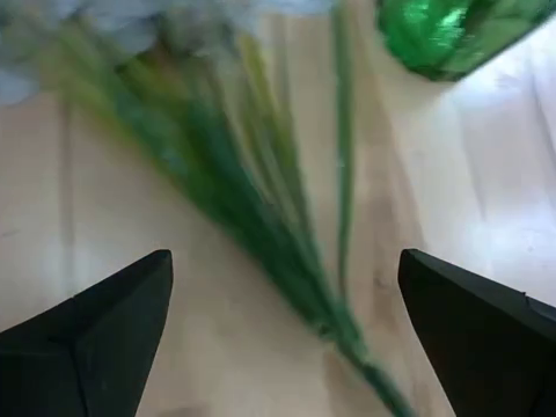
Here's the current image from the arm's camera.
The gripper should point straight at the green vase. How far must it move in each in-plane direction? The sideways and vertical offset from the gripper's axis to the green vase is 6.8 cm to the right and 6.8 cm up.
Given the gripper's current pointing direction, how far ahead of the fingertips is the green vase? The axial distance from the jaws to the green vase is 7.7 cm.
